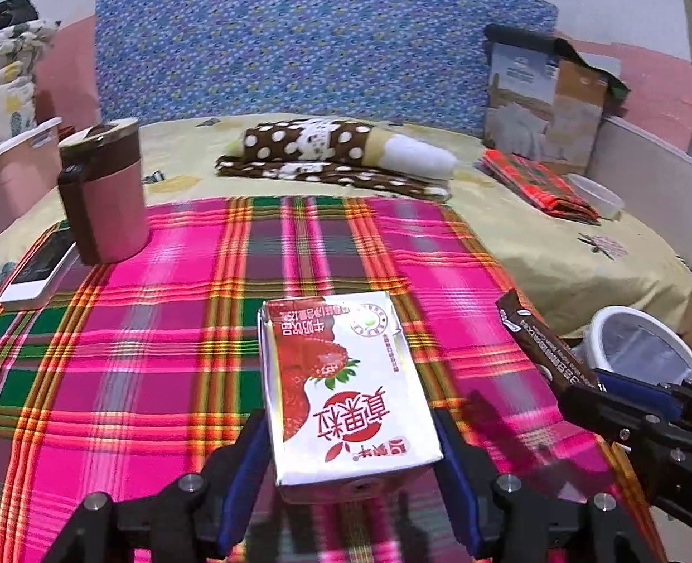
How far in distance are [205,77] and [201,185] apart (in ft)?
2.572

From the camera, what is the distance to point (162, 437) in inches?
6.39

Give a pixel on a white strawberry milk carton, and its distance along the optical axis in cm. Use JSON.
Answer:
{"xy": [345, 382], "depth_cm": 10.5}

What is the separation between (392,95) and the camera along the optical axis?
1246 millimetres

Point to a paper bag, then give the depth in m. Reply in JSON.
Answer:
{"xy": [542, 98], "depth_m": 0.932}

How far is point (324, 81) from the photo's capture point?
1.177 m

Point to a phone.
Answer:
(40, 273)

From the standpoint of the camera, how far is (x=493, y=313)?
11.30 inches

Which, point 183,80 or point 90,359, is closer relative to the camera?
point 90,359

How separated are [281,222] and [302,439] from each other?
12.18 inches

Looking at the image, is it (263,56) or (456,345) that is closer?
(456,345)

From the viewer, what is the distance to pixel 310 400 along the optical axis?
0.099m

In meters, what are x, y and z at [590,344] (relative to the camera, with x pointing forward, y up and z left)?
(0.266, -0.052, -0.234)

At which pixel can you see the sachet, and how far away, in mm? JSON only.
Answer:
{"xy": [542, 341], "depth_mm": 141}

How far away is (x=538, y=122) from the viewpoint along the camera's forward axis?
0.992 meters

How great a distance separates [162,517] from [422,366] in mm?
198

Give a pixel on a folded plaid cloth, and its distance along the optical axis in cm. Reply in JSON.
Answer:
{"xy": [537, 182], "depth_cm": 85.0}

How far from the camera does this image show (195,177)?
2.218 ft

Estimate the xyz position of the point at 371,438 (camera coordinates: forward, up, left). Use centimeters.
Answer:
(9.1, -4.5, -0.7)

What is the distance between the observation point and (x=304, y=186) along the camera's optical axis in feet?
2.194

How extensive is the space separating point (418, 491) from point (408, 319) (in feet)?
0.453
